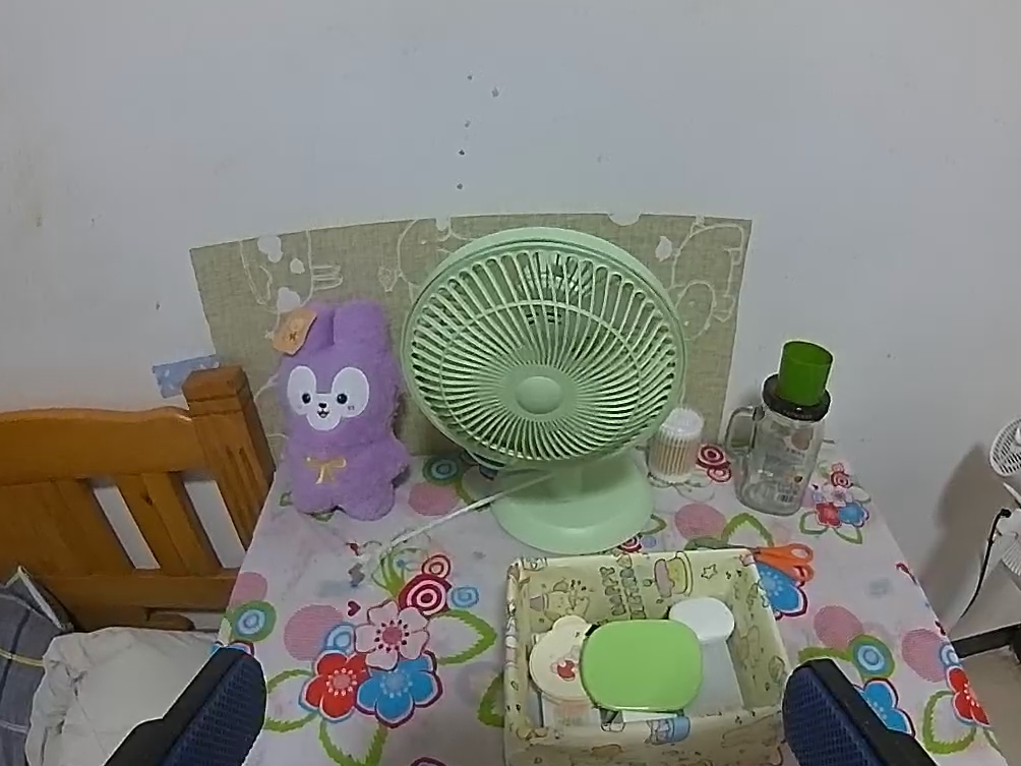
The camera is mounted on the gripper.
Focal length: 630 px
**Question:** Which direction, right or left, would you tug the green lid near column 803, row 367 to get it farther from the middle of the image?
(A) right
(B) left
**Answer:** (A)

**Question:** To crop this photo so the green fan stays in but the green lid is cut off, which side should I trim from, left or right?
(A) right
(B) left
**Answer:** (A)

